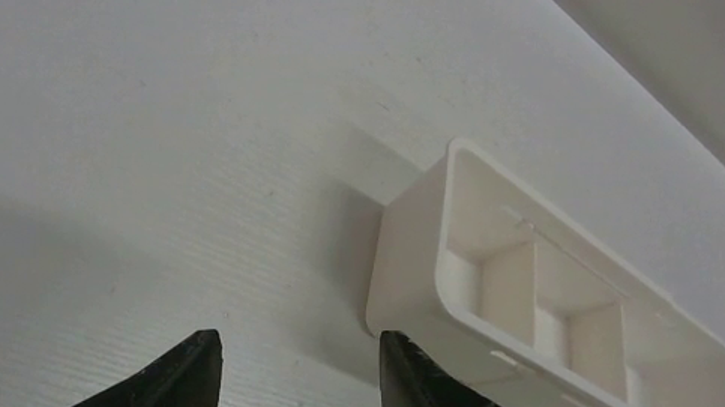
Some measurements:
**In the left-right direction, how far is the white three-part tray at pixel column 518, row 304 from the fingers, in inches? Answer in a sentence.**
Centering the tool tip on the white three-part tray calls for a sideways translation of 4.3 in right.

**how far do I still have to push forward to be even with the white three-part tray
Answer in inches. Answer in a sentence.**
Along where the gripper points, the separation between its tips and the white three-part tray is 4.3 in.

